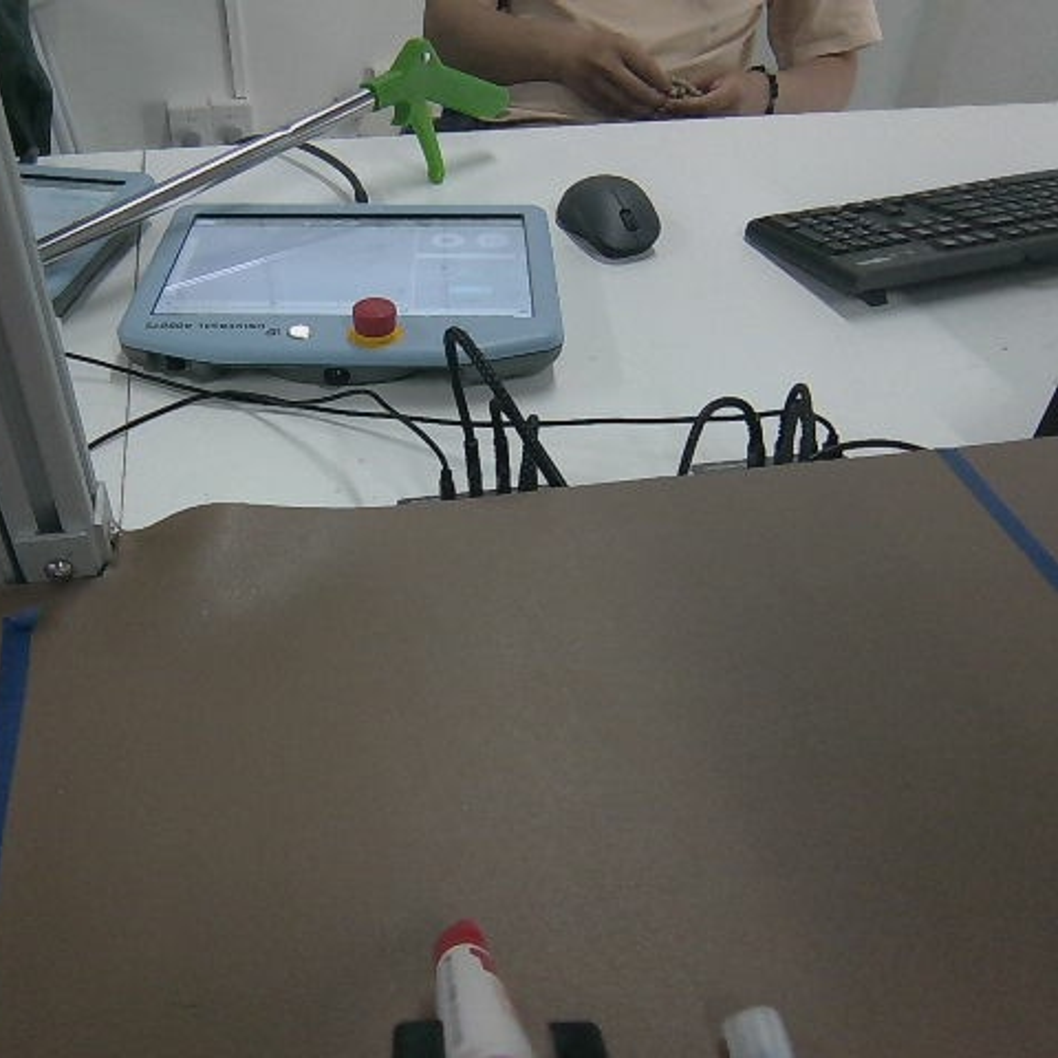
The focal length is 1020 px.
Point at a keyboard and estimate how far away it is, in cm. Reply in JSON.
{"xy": [955, 221], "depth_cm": 82.9}
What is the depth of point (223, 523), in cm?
41.6
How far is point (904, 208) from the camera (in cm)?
85.4
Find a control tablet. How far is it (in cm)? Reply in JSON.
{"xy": [347, 289], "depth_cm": 72.7}
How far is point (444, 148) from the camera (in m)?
1.00
